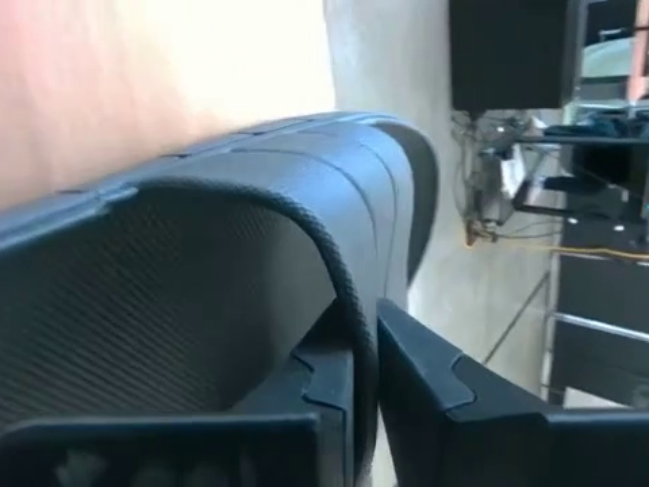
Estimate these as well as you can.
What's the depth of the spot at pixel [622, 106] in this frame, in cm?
In camera coordinates, the spot at pixel [622, 106] has a depth of 261.0 cm.

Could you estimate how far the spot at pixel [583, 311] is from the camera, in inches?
The distance between the lens and the spot at pixel [583, 311] is 202.8 in.

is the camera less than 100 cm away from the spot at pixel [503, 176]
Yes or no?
no

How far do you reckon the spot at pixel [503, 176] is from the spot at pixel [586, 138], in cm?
The straight-line distance between the spot at pixel [503, 176] and the spot at pixel [586, 138] is 57.7 cm.

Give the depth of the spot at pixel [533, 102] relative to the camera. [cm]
The spot at pixel [533, 102] sits 227.4 cm from the camera.

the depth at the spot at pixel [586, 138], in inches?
The spot at pixel [586, 138] sits 115.9 in from the camera.

